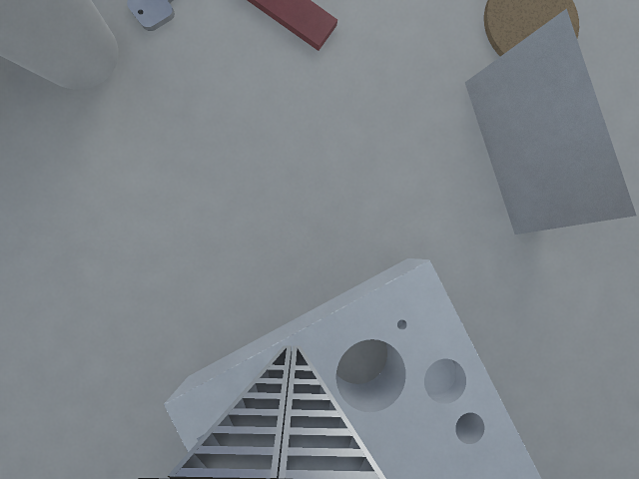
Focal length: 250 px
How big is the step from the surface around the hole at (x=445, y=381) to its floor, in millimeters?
11 mm
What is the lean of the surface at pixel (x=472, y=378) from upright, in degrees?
90°
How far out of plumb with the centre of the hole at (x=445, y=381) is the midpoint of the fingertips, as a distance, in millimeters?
105 mm
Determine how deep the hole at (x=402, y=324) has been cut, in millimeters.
6 mm
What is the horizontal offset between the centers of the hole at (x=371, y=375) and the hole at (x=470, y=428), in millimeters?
75 mm
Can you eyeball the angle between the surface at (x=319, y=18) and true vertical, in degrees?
90°
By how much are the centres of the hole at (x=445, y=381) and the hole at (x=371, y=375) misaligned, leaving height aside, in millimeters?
50 mm
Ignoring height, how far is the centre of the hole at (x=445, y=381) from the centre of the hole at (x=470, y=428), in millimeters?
35 mm
